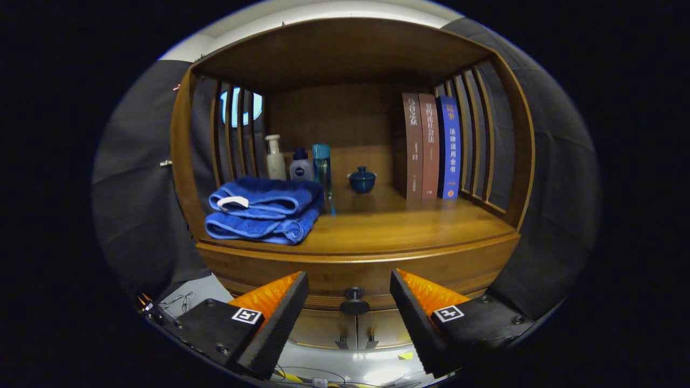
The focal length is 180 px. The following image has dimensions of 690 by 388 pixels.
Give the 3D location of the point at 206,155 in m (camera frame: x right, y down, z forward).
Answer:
(-0.869, -0.321, 0.781)

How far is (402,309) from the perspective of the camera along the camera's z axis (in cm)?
9.6

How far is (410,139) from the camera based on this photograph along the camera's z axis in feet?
1.067

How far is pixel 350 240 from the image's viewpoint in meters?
0.229

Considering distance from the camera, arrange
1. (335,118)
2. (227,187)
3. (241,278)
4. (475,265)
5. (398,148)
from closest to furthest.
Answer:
(475,265) < (241,278) < (227,187) < (398,148) < (335,118)

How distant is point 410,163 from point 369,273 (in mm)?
263

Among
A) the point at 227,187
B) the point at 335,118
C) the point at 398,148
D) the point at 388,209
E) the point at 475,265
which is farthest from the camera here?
the point at 335,118

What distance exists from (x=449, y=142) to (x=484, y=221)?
7.84 inches

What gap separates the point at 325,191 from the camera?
0.404 meters

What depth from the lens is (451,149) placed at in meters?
0.316

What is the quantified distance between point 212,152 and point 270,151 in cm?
14.9

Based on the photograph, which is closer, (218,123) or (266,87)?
(218,123)

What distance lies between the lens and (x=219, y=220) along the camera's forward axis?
0.211m

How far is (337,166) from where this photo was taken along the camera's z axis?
0.518 metres

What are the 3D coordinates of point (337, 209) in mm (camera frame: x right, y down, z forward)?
(-22, 19, 334)

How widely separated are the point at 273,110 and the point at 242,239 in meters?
0.470

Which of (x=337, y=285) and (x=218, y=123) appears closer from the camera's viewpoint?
(x=337, y=285)

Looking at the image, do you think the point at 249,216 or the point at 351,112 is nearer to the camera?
the point at 249,216

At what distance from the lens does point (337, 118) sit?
1.530 feet

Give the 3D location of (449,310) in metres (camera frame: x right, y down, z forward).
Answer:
(0.051, 0.063, 0.061)

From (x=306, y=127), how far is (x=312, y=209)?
33.5 centimetres

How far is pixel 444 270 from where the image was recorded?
0.193 m

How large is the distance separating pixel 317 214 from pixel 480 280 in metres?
0.318
